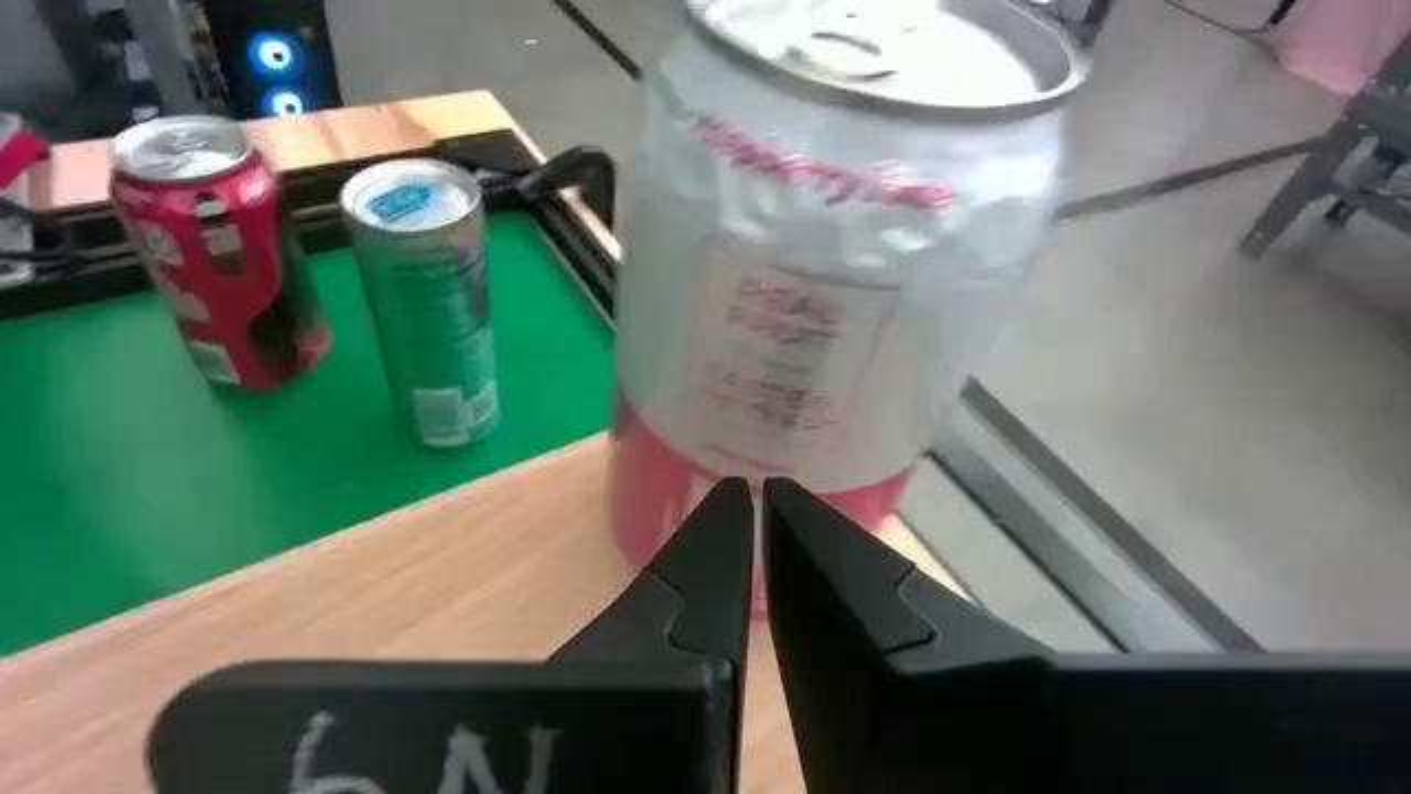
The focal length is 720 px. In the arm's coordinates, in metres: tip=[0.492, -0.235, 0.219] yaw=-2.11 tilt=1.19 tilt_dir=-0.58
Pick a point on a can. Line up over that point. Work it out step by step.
Can: pixel (827, 290)
Where the gripper would land: below the image
Gap right in the image ≈ 0.002 m
Gap up in the image ≈ 0.007 m
Image right, in the arm's axes = (cos(yaw), sin(yaw)) = (cos(-2.11), sin(-2.11)) = (-0.513, -0.858)
Image up, in the arm's axes = (-sin(yaw), cos(yaw)) = (0.858, -0.513)
Move = gap right · image right + gap up · image up = 0.002 · (-0.513, -0.858) + 0.007 · (0.858, -0.513) = (0.005, -0.005) m
Target = tip + move = (0.492, -0.235) + (0.005, -0.005) = (0.497, -0.240) m
Length of the move = √(0.005² + (-0.005)²) = 0.007 m
Lined up to begin with (within 0.02 m)? 0.007 < 0.02, so yes
